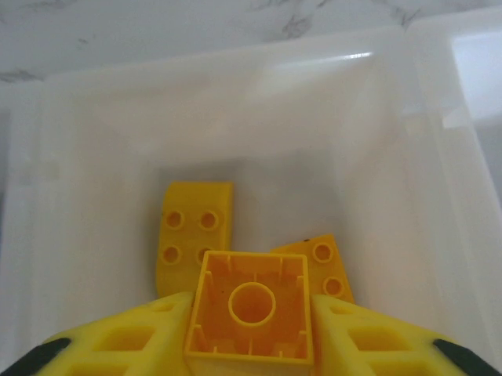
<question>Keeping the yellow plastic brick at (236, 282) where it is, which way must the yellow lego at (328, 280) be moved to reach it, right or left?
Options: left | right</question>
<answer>left</answer>
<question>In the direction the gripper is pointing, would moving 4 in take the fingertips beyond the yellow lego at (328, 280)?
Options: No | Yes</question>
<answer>Yes</answer>
